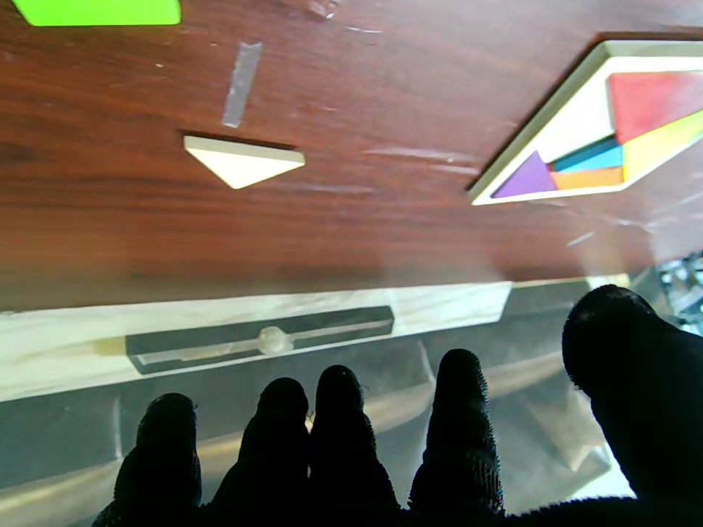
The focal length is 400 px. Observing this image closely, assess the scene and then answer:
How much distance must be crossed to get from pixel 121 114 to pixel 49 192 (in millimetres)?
90

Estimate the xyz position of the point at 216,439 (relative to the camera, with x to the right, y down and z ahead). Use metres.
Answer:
(-0.160, 0.209, 0.470)

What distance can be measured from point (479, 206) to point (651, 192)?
218mm

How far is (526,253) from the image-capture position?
0.614m

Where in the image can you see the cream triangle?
(242, 161)

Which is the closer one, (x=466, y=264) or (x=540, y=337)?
(x=466, y=264)

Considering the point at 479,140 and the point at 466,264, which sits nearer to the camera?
the point at 479,140

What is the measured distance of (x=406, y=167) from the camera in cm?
29.8

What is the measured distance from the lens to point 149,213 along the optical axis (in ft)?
0.938

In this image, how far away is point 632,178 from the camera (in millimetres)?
365

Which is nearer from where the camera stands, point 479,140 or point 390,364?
point 479,140

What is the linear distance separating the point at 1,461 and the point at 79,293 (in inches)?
6.84

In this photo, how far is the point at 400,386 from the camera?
614mm

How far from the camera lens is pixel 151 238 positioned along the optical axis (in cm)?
32.4

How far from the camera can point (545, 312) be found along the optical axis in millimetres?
855

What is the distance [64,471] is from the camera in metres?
0.395

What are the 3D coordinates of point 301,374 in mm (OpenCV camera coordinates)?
(-69, 152, 547)

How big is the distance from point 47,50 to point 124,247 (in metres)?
0.202
